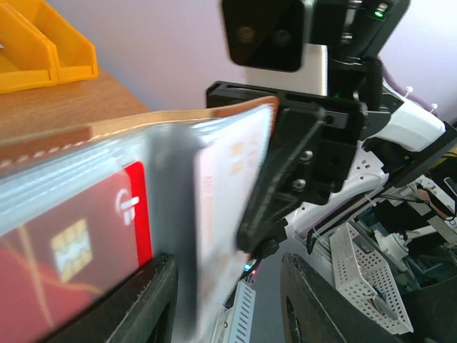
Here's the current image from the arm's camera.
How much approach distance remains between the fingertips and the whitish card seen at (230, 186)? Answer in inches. About 0.8 inches
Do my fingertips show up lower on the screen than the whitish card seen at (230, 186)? Yes
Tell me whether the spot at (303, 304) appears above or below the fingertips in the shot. Below
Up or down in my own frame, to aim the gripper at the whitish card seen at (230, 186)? Up
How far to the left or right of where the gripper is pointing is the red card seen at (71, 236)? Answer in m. 0.032 meters to the left
